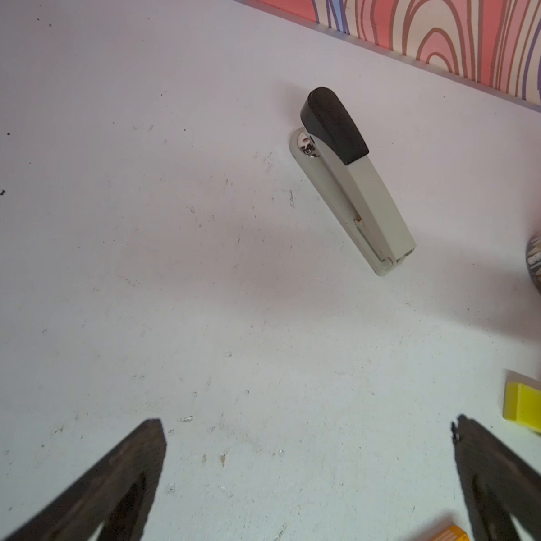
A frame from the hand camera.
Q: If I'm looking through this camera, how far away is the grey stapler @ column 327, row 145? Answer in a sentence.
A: From where the picture was taken, the grey stapler @ column 327, row 145 is about 24.1 cm away.
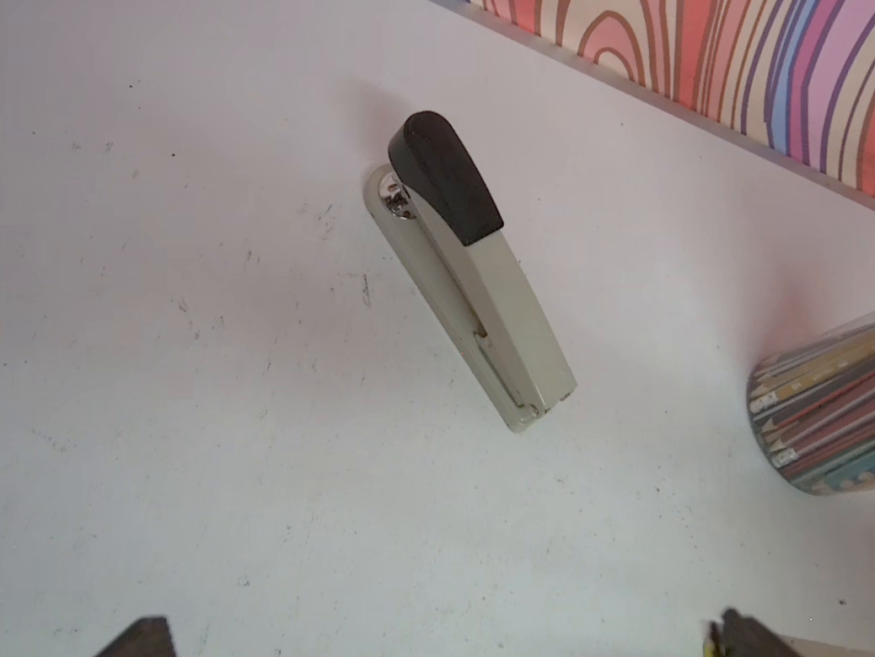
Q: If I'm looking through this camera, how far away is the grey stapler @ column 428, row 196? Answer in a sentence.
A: From where the picture was taken, the grey stapler @ column 428, row 196 is about 26.2 cm away.
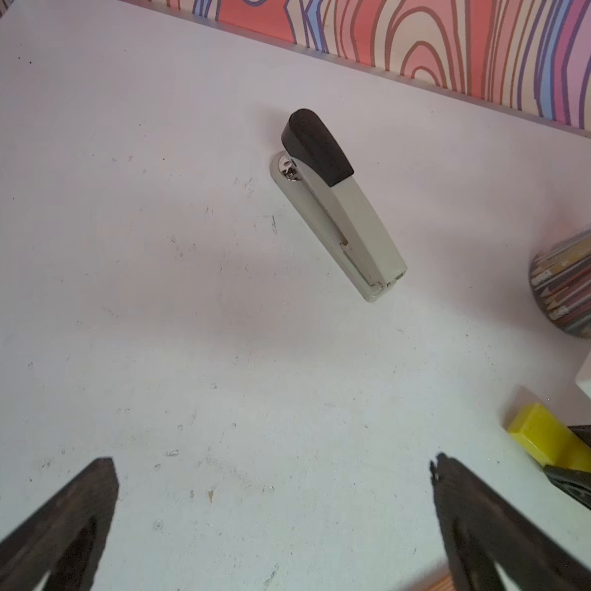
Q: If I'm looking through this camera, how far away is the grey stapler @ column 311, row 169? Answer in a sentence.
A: From where the picture was taken, the grey stapler @ column 311, row 169 is about 25.4 cm away.
